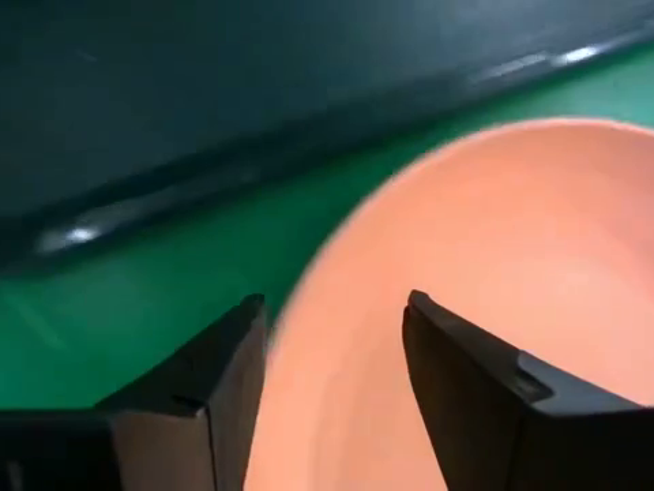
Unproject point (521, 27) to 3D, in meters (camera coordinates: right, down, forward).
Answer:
(0.085, -0.095, 0.198)

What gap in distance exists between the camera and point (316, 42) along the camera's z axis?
17.1 cm

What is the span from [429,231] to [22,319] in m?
0.131

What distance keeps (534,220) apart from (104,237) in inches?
5.94

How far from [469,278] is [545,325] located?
3.8 centimetres

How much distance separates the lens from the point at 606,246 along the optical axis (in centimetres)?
18.5

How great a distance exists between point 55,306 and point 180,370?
0.294 ft

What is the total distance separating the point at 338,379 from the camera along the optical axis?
0.450ft

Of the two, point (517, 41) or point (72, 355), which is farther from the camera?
point (517, 41)

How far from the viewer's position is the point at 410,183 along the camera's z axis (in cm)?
13.5

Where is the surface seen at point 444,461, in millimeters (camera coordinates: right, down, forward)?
(22, 41, 85)

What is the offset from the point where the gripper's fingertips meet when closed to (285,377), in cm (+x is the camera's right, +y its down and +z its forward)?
(-1.6, 1.8, 1.2)

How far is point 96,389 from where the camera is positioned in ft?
0.440

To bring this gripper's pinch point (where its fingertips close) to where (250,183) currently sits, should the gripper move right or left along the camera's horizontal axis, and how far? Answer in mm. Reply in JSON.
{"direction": "left", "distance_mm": 30}

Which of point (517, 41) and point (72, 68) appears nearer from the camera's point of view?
point (72, 68)

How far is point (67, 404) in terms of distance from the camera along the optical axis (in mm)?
131

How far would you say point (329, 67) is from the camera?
171 millimetres

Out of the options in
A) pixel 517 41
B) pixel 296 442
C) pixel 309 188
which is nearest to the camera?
pixel 296 442

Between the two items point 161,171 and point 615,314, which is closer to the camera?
point 161,171

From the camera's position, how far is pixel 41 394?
0.129 meters

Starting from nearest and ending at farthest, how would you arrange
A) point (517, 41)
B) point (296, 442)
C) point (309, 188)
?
1. point (296, 442)
2. point (309, 188)
3. point (517, 41)

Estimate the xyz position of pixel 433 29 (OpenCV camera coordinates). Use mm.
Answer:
(44, -90, 186)

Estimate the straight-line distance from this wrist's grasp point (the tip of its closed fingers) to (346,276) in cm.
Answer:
2.4

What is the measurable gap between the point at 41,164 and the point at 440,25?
0.162 metres

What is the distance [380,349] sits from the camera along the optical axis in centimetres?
14.6

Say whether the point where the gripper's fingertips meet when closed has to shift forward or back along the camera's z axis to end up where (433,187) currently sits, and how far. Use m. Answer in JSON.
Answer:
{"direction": "forward", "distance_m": 0.034}
